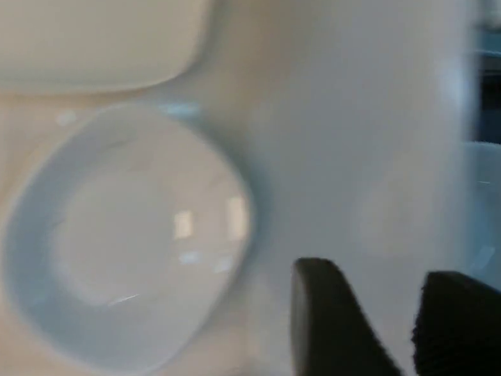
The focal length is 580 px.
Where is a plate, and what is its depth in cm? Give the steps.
Pixel: (126, 226)
Endpoints: (48, 345), (193, 132)
Span in pixels = √((193 - 48)² + (345 - 132)²) = 258 px
True span ≈ 13.6 cm
Depth = focal length × true span / span in pixels = 580 × 13.6 / 258 = 30.6 cm
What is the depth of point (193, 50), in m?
0.358
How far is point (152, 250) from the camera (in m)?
0.329
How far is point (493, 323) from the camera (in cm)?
9.2
